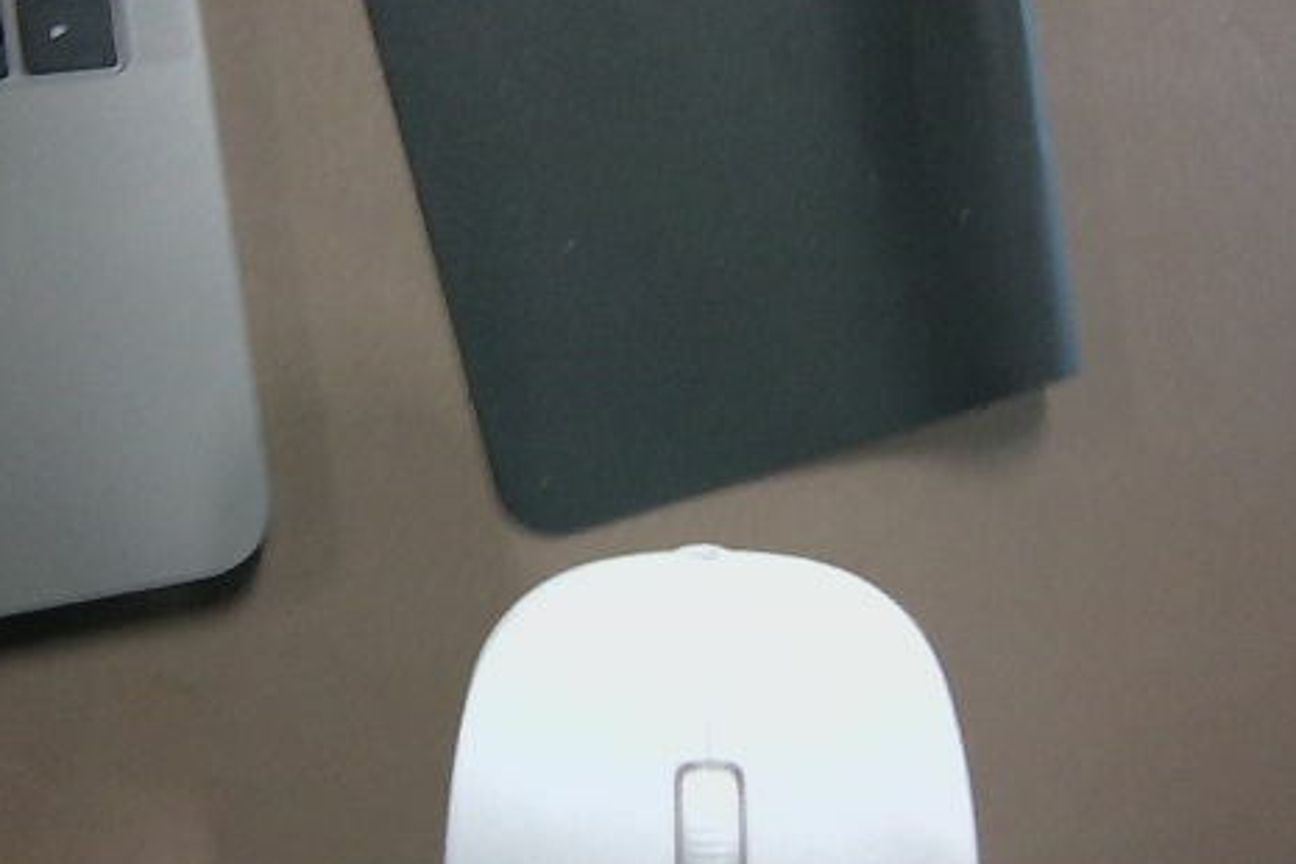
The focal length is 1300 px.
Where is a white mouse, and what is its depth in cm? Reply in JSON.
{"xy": [790, 762], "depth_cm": 13.0}
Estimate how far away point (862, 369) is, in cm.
26.5
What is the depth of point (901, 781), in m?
0.130
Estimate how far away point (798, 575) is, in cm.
14.0
